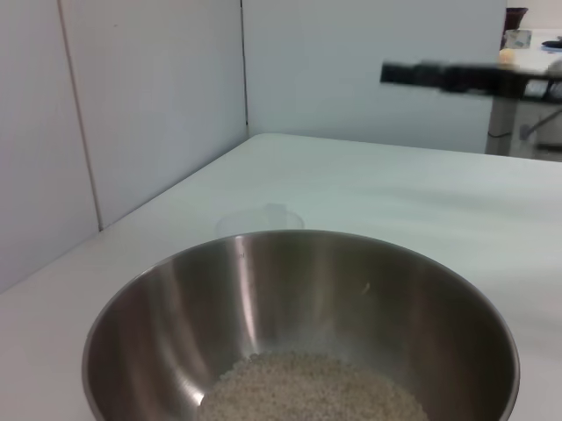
[request] What is the distance between the camera and the bowl at (299,281) in cm? No need to be exact.
[reply] 40 cm.
[request] What is the distance between the camera and the spot at pixel (201,47) in cm? No need to be exact.
[reply] 74 cm.
[request] What is the distance between the camera and the spot at pixel (493,338) in cm? No need to be exact.
[reply] 28 cm.
[request] What is the distance between the camera and the spot at pixel (85,328) in cm? No need to be exact.
[reply] 44 cm.
[request] What is the distance between the camera and the spot at pixel (222,38) in cm? No need to be exact.
[reply] 79 cm.
